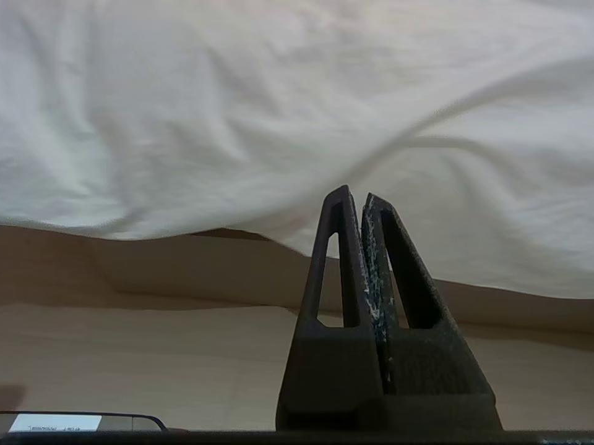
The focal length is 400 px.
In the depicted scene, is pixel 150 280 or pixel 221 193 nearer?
pixel 221 193

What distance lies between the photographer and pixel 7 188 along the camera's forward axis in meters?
0.506

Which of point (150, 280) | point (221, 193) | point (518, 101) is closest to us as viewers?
point (518, 101)

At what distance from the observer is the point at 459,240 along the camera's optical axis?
1.606ft

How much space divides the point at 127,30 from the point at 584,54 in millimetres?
511

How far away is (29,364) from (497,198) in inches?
36.91

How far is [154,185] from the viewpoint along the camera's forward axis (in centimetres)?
50.8

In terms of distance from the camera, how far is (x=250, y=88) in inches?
18.21

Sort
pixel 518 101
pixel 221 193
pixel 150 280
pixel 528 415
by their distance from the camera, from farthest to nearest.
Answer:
1. pixel 150 280
2. pixel 528 415
3. pixel 221 193
4. pixel 518 101

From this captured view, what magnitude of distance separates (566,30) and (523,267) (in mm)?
280

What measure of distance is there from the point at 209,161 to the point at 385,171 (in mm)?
208

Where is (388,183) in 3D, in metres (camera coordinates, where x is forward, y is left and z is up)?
(0.454, -0.106, 0.045)

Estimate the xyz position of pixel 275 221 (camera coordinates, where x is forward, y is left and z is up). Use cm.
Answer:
(51.5, 2.6, 0.1)

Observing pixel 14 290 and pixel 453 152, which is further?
pixel 14 290

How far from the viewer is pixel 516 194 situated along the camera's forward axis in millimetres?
437

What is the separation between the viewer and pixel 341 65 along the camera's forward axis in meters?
0.445

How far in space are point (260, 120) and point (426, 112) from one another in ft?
0.606

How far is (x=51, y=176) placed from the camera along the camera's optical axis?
509mm

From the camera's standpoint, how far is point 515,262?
1.596ft

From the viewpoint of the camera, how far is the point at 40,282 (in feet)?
3.291

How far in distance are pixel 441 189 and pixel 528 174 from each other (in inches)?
3.77

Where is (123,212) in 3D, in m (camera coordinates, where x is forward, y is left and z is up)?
(0.523, 0.216, 0.013)

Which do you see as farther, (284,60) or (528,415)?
(528,415)
